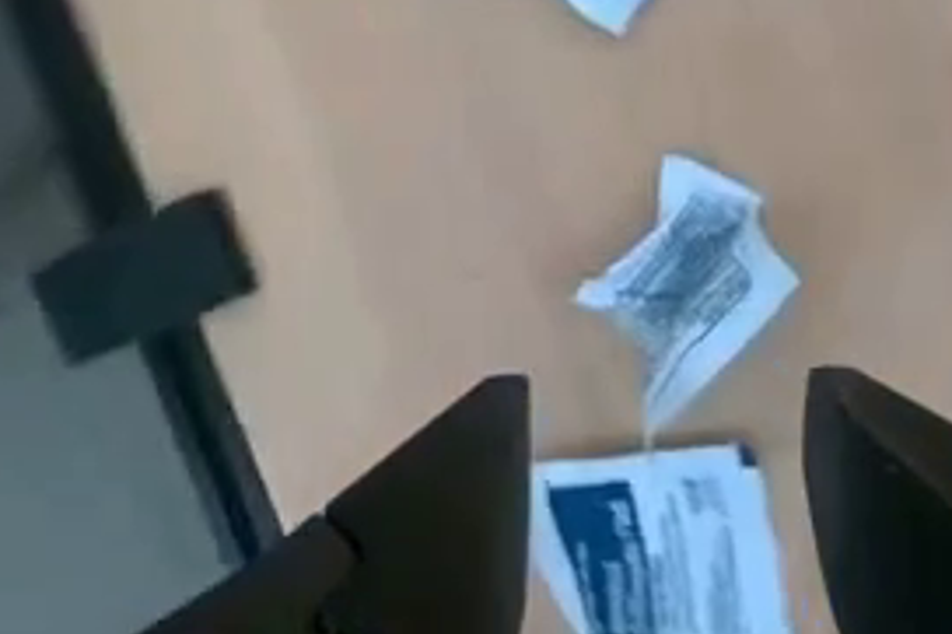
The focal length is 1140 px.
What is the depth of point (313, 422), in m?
0.248
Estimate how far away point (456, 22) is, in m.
0.216
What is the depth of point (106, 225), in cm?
25.1
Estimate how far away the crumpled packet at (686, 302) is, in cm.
20.4
